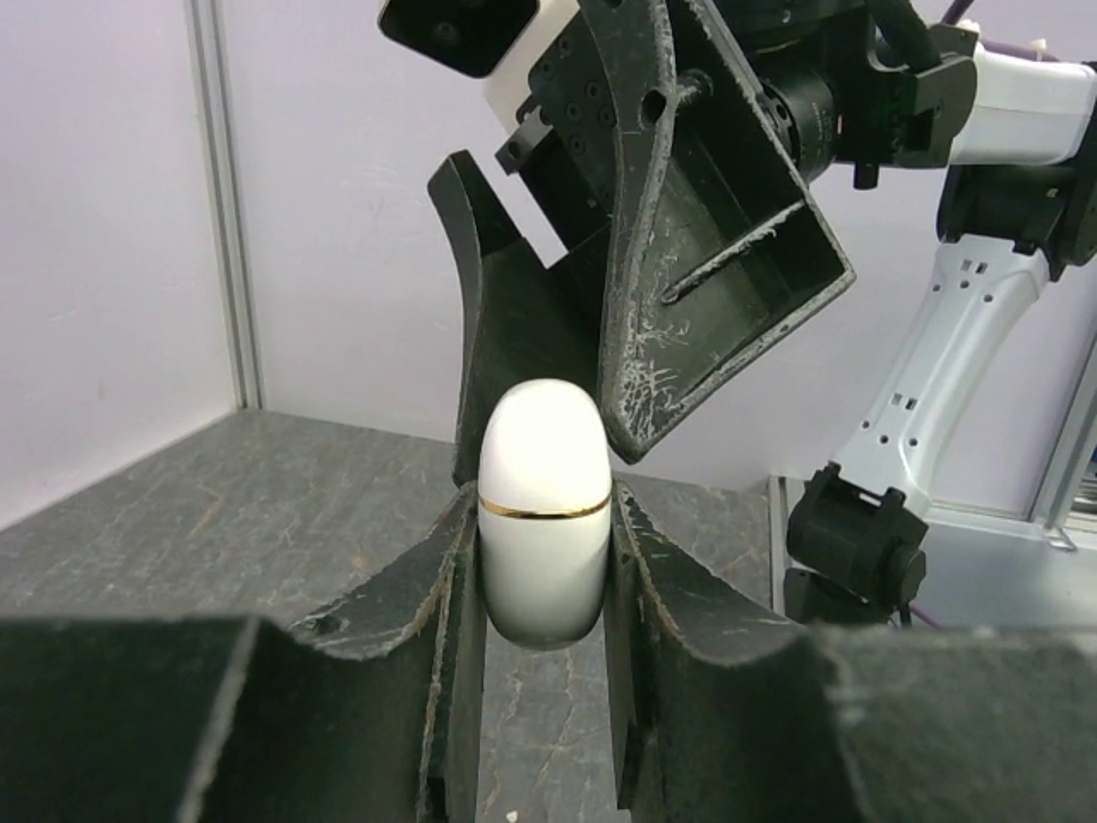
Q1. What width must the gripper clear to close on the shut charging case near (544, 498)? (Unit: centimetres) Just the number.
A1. 2.2

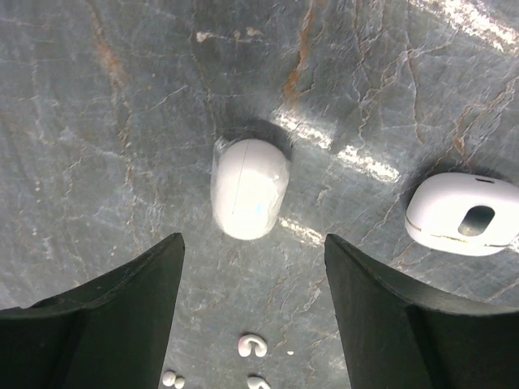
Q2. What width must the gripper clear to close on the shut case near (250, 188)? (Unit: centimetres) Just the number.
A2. 4.2

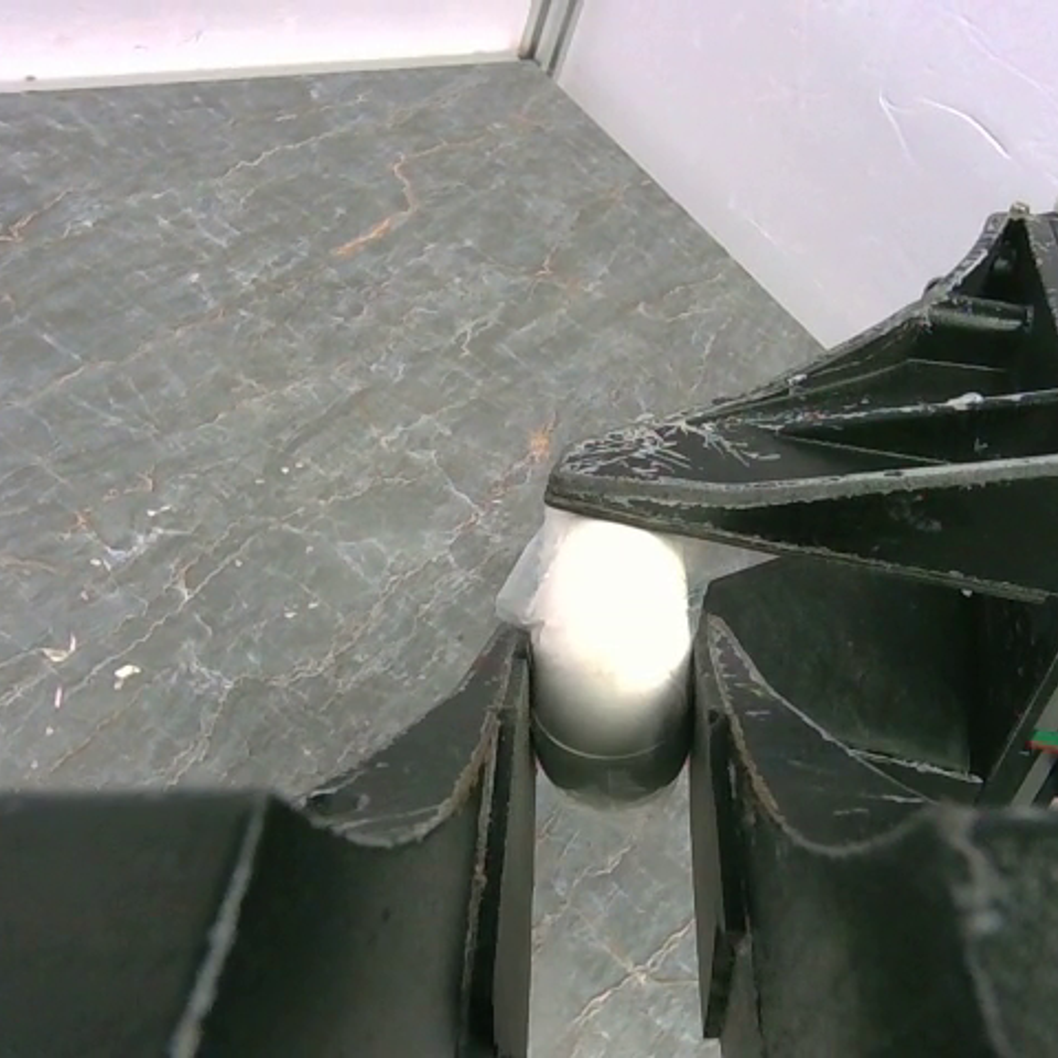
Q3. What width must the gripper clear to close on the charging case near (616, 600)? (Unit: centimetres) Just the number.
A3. 2.2

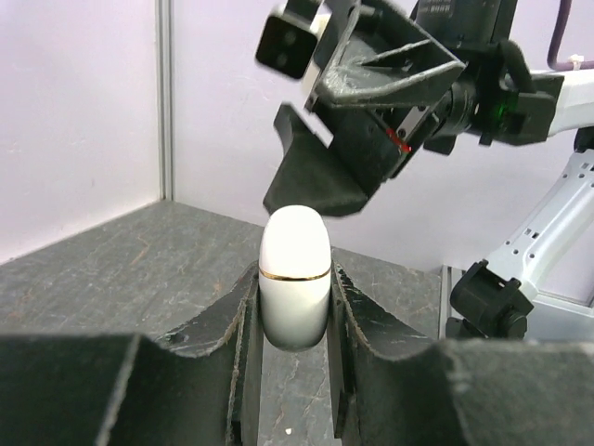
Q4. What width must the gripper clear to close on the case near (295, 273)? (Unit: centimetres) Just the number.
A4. 2.2

